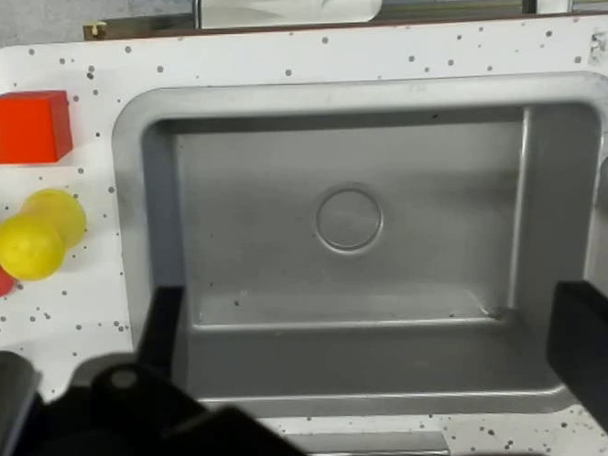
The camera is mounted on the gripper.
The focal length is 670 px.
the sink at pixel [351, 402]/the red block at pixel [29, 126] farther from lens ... the sink
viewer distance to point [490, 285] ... 435 mm
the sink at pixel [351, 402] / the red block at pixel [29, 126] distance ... 223 mm
